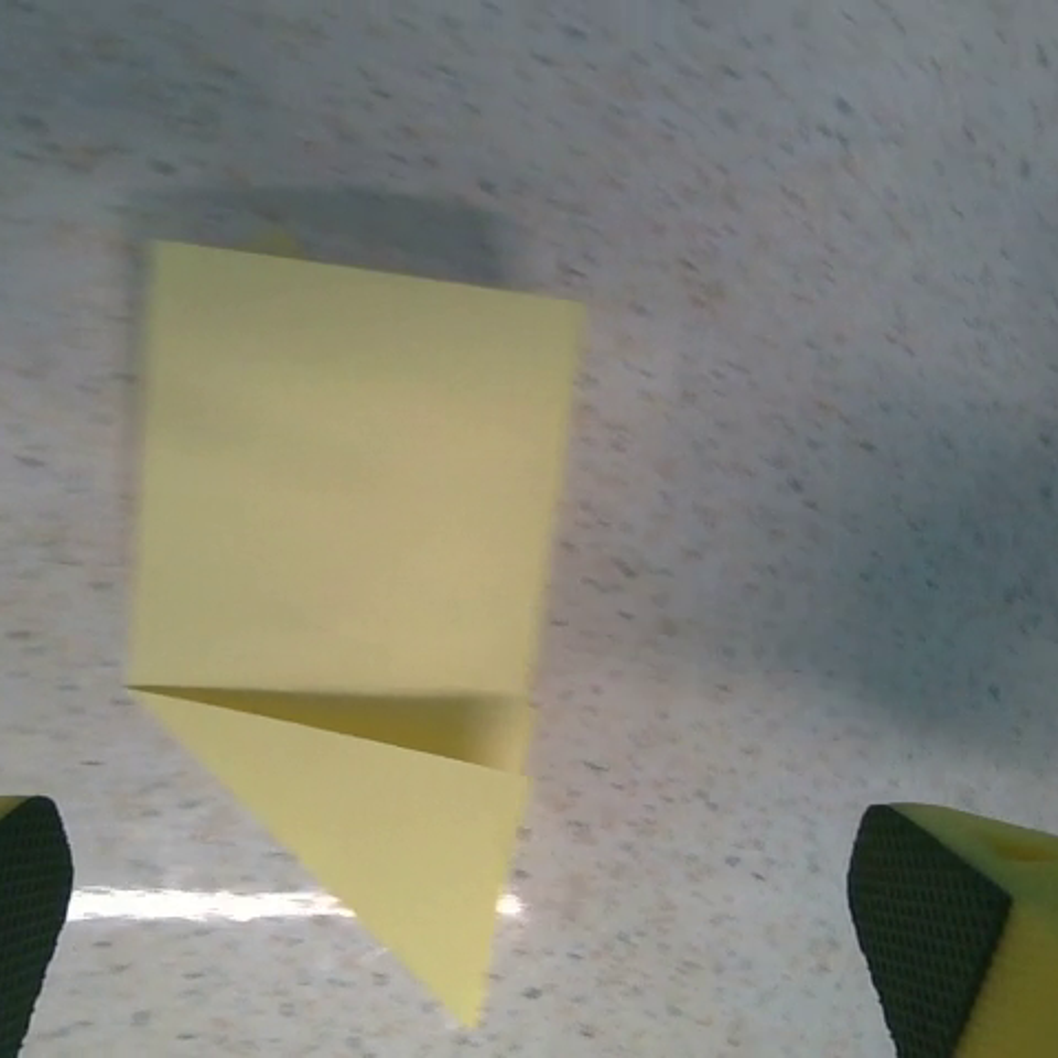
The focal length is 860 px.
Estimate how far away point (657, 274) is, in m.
0.22
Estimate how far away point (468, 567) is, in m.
0.20
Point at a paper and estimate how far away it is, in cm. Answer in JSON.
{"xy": [353, 428], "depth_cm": 18.7}
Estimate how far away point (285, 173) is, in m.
0.19
